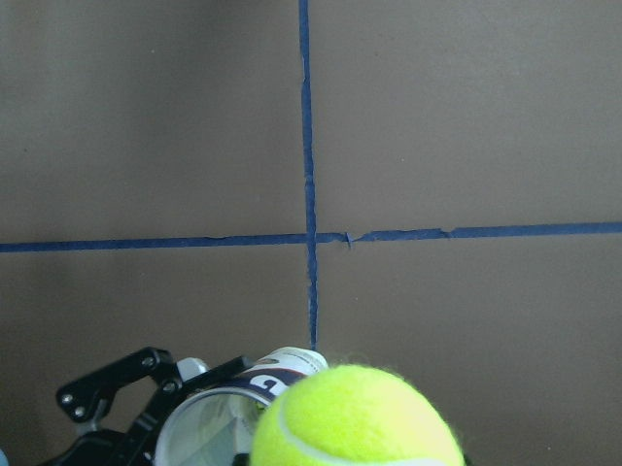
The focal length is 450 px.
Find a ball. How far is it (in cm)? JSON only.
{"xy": [355, 417], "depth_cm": 14.0}
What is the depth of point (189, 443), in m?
0.248
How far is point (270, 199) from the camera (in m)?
0.456
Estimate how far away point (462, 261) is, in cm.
42.3
